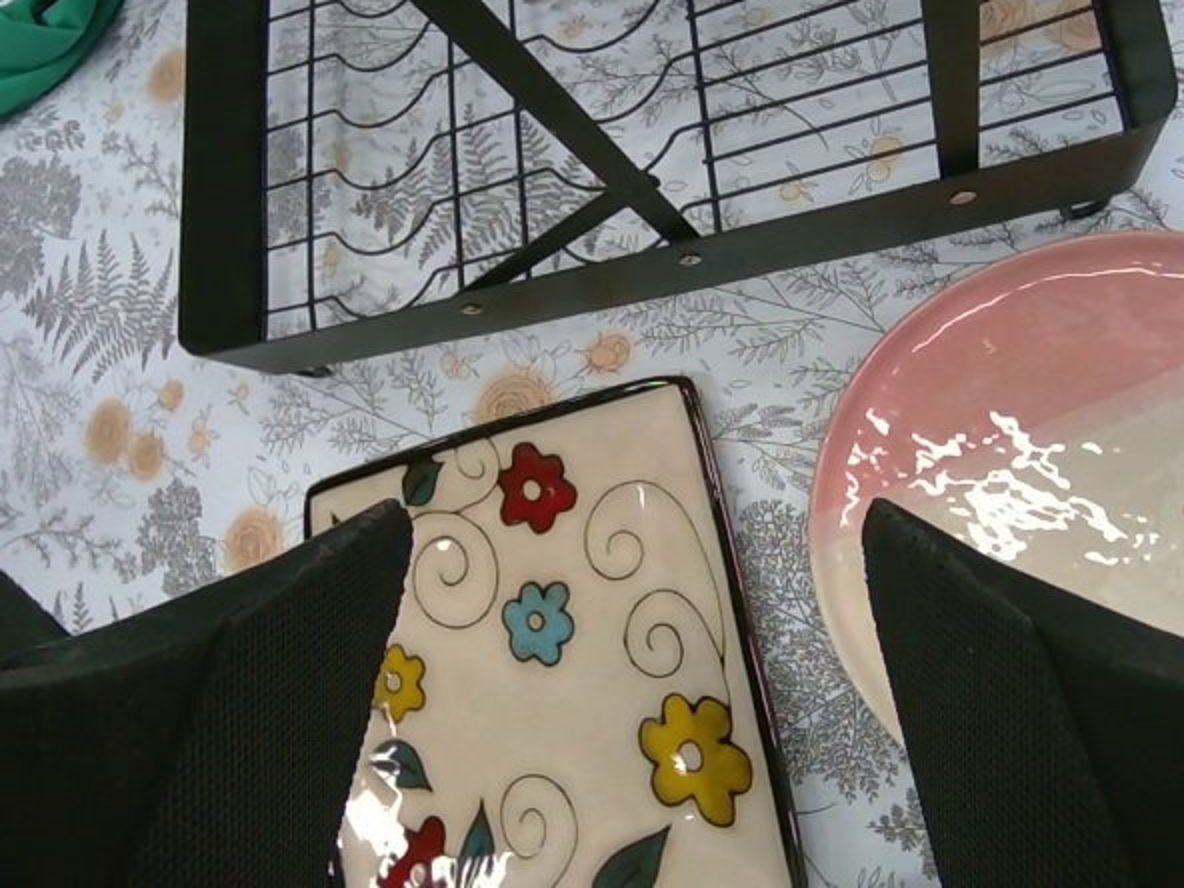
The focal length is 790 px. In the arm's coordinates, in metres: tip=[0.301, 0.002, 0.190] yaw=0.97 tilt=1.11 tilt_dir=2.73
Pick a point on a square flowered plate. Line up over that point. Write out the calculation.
Square flowered plate: pixel (571, 727)
Going straight down, the gripper lands at: (803, 549)
Error right in the picture ≈ -0.098 m
Error up in the picture ≈ -0.072 m
Picture right, in the arm's axes = (cos(yaw), sin(yaw)) = (cos(0.97), sin(0.97)) = (0.565, 0.825)
Picture up, in the arm's axes = (-sin(yaw), cos(yaw)) = (-0.825, 0.565)
Move = error right × picture right + error up × picture up = -0.098 × (0.565, 0.825) + (-0.072) × (-0.825, 0.565) = (0.004, -0.122) m
New position = tip + move = (0.301, 0.002) + (0.004, -0.122) = (0.305, -0.120) m
Length of the move = √(0.004² + (-0.122)²) = 0.122 m
Already lined up (within 0.02 m)? 0.122 ≥ 0.02, so no
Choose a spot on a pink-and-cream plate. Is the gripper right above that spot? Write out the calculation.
Pink-and-cream plate: pixel (1073, 409)
Going straight down, the gripper lands at: (803, 549)
Error right in the picture ≈ 0.100 m
Error up in the picture ≈ 0.048 m
Picture right, in the arm's axes = (cos(yaw), sin(yaw)) = (cos(0.97), sin(0.97)) = (0.565, 0.825)
Picture up, in the arm's axes = (-sin(yaw), cos(yaw)) = (-0.825, 0.565)
Move = error right × picture right + error up × picture up = 0.100 × (0.565, 0.825) + 0.048 × (-0.825, 0.565) = (0.017, 0.110) m
New position = tip + move = (0.301, 0.002) + (0.017, 0.110) = (0.318, 0.112) m
Length of the move = √(0.017² + 0.110²) = 0.111 m
Lined up (within 0.02 m)? 0.111 ≥ 0.02, so no
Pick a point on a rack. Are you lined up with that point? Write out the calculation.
Rack: pixel (501, 129)
Going straight down, the gripper lands at: (803, 549)
Error right in the picture ≈ -0.143 m
Error up in the picture ≈ 0.211 m
Picture right, in the arm's axes = (cos(yaw), sin(yaw)) = (cos(0.97), sin(0.97)) = (0.565, 0.825)
Picture up, in the arm's axes = (-sin(yaw), cos(yaw)) = (-0.825, 0.565)
Move = error right × picture right + error up × picture up = -0.143 × (0.565, 0.825) + 0.211 × (-0.825, 0.565) = (-0.255, 0.001) m
New position = tip + move = (0.301, 0.002) + (-0.255, 0.001) = (0.046, 0.003) m
Length of the move = √((-0.255)² + 0.001²) = 0.255 m
Lined up (within 0.02 m)? 0.255 ≥ 0.02, so no
